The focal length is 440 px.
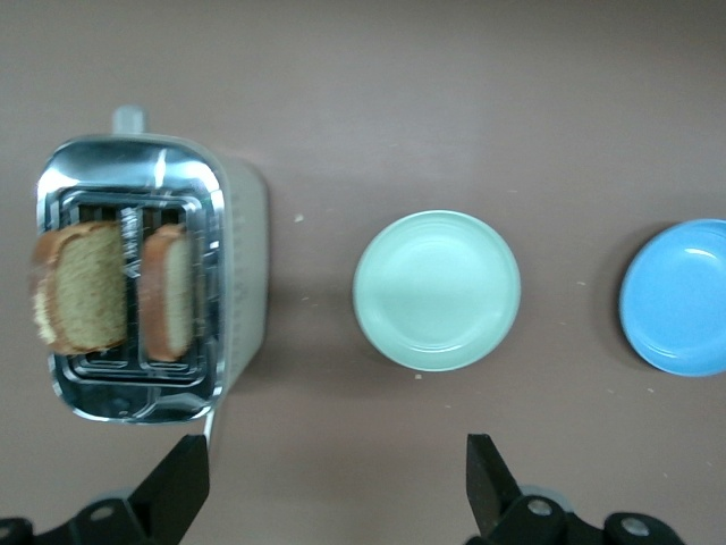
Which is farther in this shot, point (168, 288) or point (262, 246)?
point (262, 246)

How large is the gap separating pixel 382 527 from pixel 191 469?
561mm

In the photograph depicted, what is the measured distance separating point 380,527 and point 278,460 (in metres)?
0.173

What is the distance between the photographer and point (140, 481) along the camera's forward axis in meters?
0.594

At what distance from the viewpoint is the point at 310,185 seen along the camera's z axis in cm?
53.7

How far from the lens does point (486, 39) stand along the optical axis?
51.4 centimetres

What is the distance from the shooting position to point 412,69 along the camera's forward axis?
51.8cm

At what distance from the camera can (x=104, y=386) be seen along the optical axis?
1.252 feet

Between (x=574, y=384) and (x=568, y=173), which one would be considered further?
(x=574, y=384)

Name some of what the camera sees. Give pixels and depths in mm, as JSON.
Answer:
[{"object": "pale green plate", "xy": [438, 290], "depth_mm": 552}]

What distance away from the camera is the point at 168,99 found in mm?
519

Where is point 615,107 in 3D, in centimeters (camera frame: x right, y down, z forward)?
(30.1, -20.6, 52.8)

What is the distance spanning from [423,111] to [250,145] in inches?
8.37

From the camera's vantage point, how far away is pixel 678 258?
55.0 cm

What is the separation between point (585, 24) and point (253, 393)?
0.610m

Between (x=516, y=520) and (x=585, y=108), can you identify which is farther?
(x=585, y=108)

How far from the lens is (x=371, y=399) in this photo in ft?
1.905

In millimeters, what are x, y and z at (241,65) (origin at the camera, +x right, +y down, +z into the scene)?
(-148, -250, 515)
